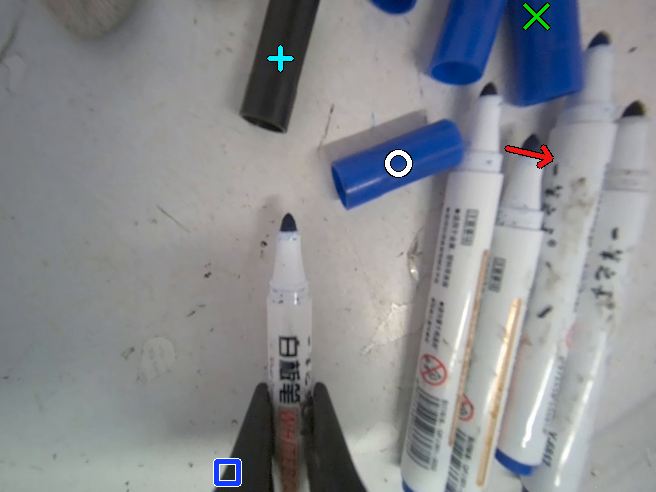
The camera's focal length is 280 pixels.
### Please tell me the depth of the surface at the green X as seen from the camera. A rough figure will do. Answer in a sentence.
That's 82 mm.

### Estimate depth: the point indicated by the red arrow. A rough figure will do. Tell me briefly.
Somewhere near 94 mm.

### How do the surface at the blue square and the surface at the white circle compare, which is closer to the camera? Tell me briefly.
the surface at the blue square

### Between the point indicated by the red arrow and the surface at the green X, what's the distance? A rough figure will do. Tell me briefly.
Roughly 36 mm.

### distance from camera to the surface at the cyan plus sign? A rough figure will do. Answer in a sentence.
The depth is 71 mm.

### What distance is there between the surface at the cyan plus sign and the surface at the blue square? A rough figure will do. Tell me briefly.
roughly 92 mm

